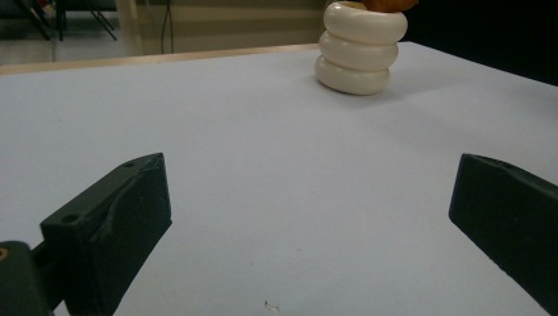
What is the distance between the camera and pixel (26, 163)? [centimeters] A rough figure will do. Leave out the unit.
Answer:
20
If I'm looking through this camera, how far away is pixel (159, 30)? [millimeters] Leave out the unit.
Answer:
1416
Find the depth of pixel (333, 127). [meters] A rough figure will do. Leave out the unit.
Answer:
0.30
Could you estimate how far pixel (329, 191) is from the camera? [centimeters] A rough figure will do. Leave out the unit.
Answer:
21
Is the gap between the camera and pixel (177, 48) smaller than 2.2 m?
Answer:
Yes
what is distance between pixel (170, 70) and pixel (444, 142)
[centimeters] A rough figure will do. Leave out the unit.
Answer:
34
